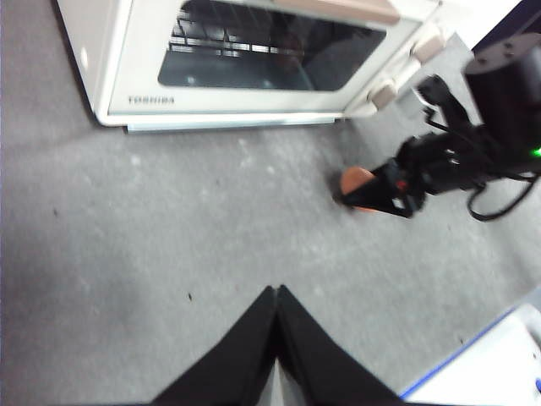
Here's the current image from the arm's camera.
**If the gripper must move away from the brown egg at 356,177, should it shift right or left in this view?**
left

**Tapping the cream boxy toaster oven at 164,63 on its right edge sends it which way, toward the centre or away from the centre of the image?**
away from the centre

**To find the cream boxy toaster oven at 164,63 in the image after spotting the brown egg at 356,177, should I look left or right?**
left

**Sorting objects by depth in ascending order, with depth measured from the camera, which comes first, the cream boxy toaster oven at 164,63 or the brown egg at 356,177?**
the cream boxy toaster oven

